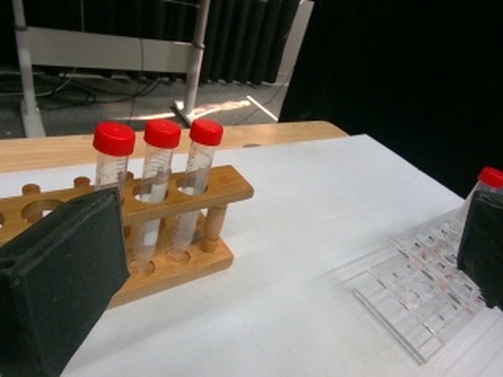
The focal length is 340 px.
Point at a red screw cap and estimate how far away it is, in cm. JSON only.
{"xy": [161, 132], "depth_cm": 19.7}
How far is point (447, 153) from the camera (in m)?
1.17
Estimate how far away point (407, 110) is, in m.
1.27
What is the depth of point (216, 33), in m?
2.15
